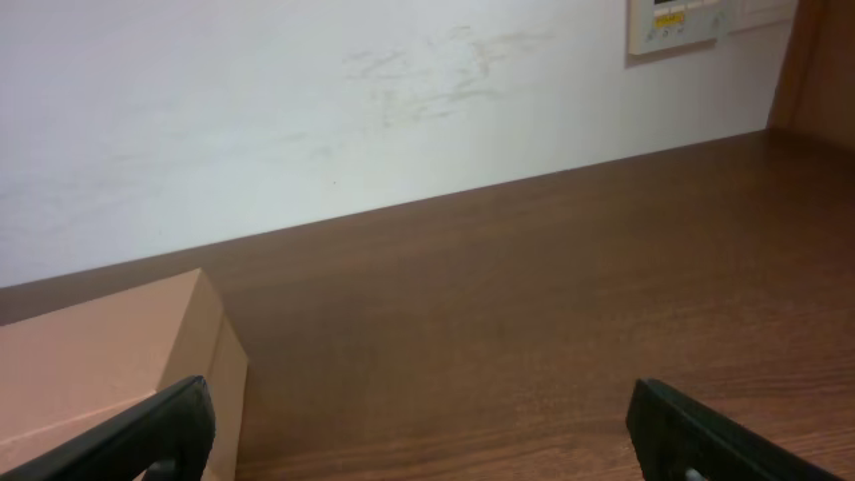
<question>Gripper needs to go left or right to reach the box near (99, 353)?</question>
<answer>Left.</answer>
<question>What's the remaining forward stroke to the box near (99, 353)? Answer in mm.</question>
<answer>136 millimetres.</answer>
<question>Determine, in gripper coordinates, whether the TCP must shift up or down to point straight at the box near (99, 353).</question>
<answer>Down.</answer>
